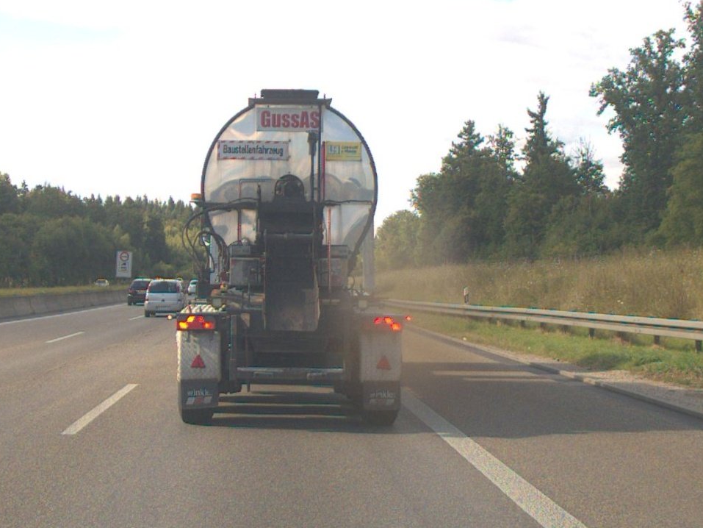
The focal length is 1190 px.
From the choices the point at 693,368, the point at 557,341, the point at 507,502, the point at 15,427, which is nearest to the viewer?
the point at 507,502

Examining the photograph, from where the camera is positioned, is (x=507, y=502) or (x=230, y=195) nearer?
(x=507, y=502)

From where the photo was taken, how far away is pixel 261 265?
12.9m

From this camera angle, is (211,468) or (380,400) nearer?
(211,468)

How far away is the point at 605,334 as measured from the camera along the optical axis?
1079 inches

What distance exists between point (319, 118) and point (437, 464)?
4479 millimetres

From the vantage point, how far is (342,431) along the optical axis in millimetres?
12512

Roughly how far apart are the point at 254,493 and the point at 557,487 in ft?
7.72

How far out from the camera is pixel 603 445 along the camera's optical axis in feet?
38.6

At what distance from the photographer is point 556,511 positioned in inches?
325

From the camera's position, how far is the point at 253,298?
1251cm

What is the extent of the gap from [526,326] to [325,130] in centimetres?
2120

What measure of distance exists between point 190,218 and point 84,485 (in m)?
4.23

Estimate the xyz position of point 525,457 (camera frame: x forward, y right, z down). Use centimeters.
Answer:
(1075, 155, 165)

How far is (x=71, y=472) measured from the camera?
9420 mm

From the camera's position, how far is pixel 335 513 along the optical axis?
26.1 ft

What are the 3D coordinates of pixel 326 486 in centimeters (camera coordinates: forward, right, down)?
(892, -19, 160)

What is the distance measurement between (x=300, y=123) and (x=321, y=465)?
4.53 m

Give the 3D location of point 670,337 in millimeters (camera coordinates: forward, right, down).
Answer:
(23460, 6162, 1371)

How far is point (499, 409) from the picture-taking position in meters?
14.8

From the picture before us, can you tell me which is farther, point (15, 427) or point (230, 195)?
point (230, 195)

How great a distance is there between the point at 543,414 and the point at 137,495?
7.13m

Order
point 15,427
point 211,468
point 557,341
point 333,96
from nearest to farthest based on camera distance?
point 211,468 < point 15,427 < point 333,96 < point 557,341
